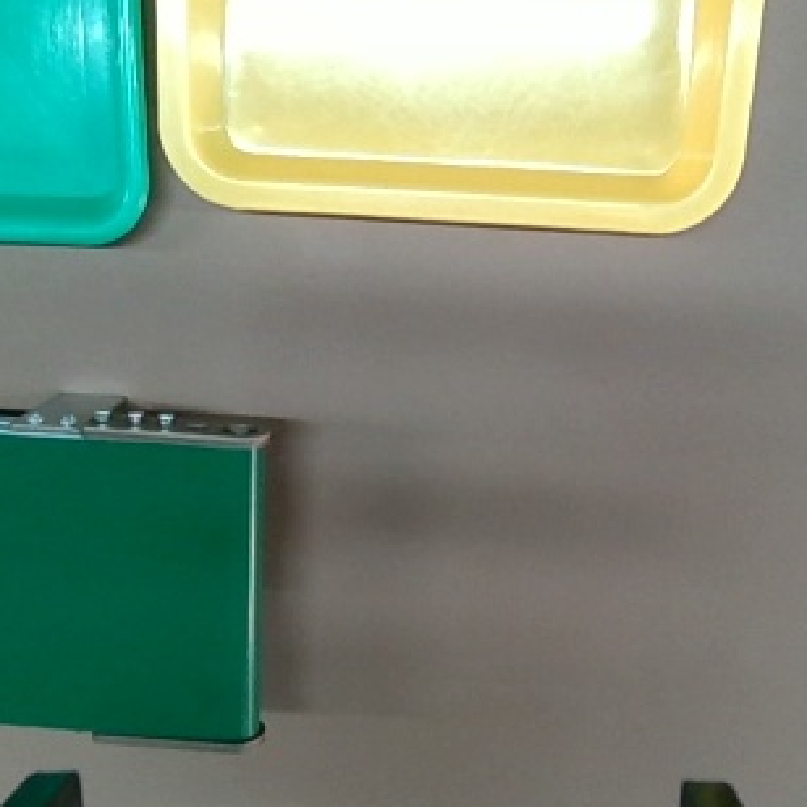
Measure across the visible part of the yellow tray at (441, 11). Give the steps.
Physical size: about 26.6 cm
Edges: (158, 18), (761, 18)
Size in pixels = 761 - 158 = 603 px
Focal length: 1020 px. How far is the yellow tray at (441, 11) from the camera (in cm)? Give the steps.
Distance = focal length * physical size / size in pixels = 1020 * 26.6 / 603 = 45.0 cm
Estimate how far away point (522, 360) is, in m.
0.511
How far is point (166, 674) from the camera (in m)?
0.484
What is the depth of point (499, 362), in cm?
51.2
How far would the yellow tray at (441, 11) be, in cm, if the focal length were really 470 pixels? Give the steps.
Distance = focal length * physical size / size in pixels = 470 * 26.6 / 603 = 20.7 cm
